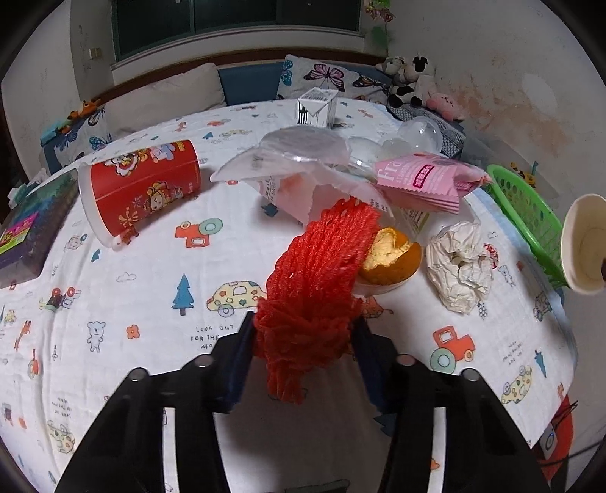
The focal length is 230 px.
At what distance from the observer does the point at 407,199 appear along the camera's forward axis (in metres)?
0.132

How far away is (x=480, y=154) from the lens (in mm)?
605

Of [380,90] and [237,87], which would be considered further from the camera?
[380,90]

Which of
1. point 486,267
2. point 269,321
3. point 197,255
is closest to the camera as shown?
point 269,321

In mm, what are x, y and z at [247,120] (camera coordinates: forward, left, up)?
(355, 97, 244)

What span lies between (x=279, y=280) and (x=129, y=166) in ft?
0.549

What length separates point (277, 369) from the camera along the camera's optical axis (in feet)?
0.326

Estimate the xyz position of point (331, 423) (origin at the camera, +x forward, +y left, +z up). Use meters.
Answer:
(0.105, -0.016, -0.091)

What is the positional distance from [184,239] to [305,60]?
1169 millimetres

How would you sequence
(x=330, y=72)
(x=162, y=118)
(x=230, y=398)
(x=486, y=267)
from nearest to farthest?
(x=230, y=398)
(x=486, y=267)
(x=162, y=118)
(x=330, y=72)

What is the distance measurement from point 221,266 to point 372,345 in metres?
0.123

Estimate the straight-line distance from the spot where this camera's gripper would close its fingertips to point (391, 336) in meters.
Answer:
0.060

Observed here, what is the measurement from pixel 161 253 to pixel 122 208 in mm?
55

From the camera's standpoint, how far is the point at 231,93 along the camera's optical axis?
91.0 centimetres

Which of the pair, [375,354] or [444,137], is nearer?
[375,354]

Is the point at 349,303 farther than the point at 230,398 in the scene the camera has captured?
Yes

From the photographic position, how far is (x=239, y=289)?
15.5 centimetres

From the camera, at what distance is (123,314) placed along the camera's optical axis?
13.6 centimetres

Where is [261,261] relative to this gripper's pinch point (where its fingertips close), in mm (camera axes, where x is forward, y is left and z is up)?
(40, 30, 32)

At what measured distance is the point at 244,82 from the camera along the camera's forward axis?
0.885 metres

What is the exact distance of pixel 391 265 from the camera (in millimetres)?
124

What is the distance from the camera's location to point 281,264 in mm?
123

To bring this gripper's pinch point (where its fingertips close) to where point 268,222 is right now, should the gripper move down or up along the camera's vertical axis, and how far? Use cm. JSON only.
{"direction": "up", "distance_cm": 6.5}

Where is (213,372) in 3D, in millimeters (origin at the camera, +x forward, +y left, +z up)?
(71, 31, -40)

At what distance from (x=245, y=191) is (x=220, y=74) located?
109.7cm

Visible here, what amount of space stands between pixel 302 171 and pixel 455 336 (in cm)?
14.9

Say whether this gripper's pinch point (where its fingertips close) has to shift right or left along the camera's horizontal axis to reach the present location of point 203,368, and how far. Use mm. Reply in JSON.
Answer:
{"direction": "left", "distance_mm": 35}
